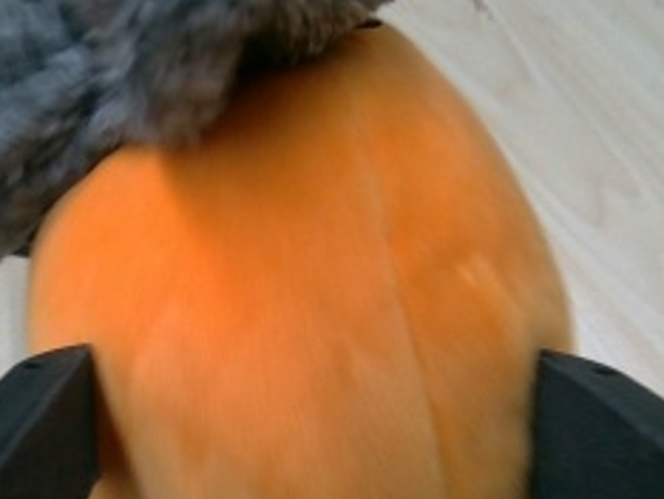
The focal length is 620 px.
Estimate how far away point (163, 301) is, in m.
0.09
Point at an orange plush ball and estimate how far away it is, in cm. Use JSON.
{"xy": [293, 270], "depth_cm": 8.4}
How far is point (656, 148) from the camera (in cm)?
24.6
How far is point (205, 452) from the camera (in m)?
0.08
